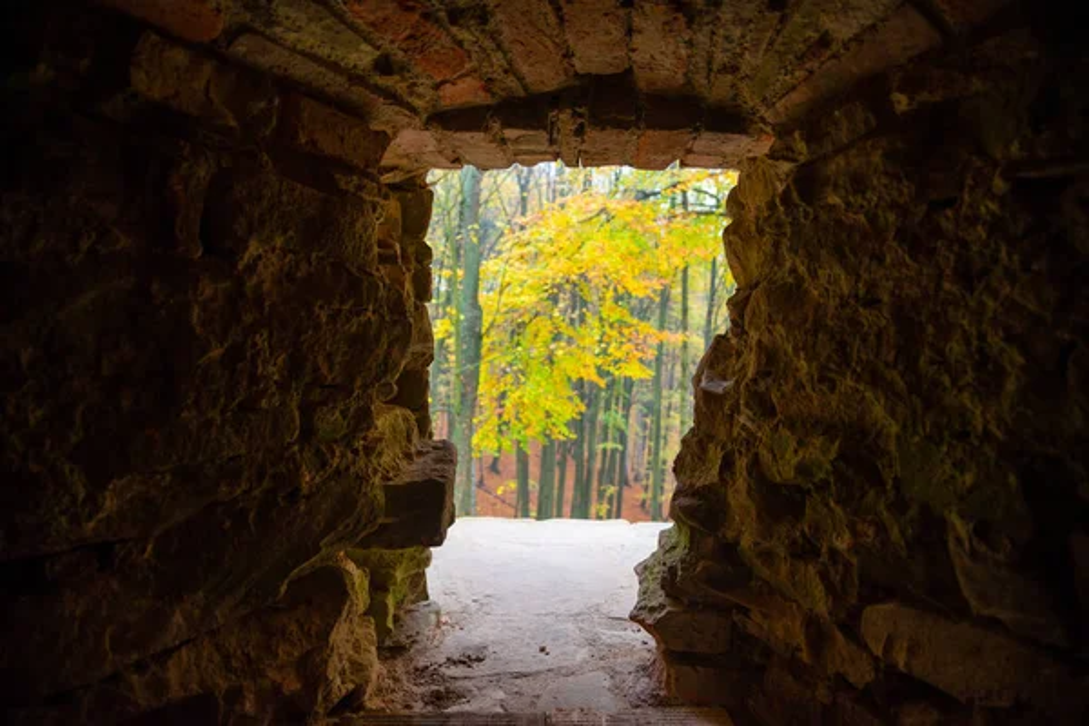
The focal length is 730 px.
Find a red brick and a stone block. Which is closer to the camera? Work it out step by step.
Red brick: at (331, 133), depth: about 118.8 cm
Stone block: at (971, 661), depth: about 98.9 cm
Compare the depths: 98.9 < 118.8
Answer: stone block
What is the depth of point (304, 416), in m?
1.177
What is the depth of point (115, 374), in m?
0.968
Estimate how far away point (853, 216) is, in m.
1.121
